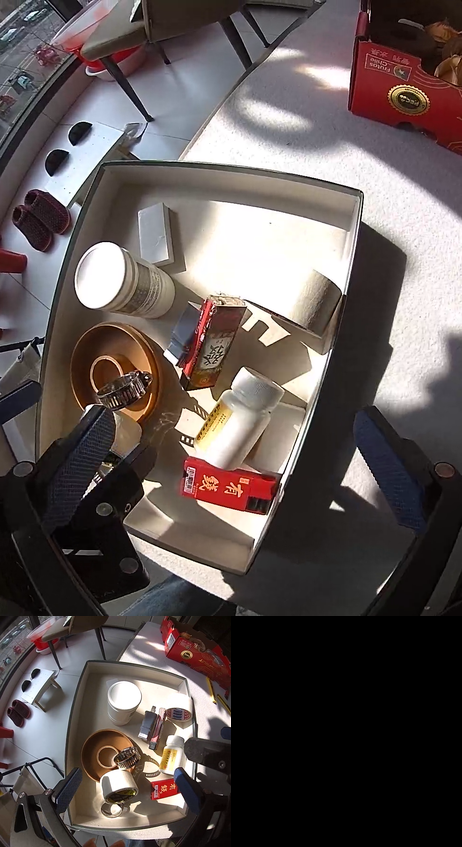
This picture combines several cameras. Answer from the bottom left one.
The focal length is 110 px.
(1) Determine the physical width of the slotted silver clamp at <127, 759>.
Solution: 32 mm
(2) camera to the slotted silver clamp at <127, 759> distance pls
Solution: 128 mm
